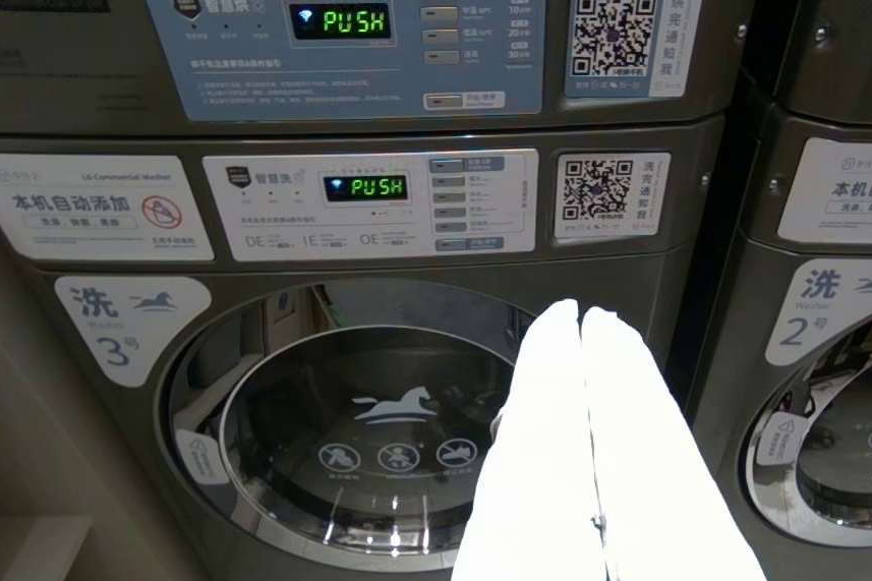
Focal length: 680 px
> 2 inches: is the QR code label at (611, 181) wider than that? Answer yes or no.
yes
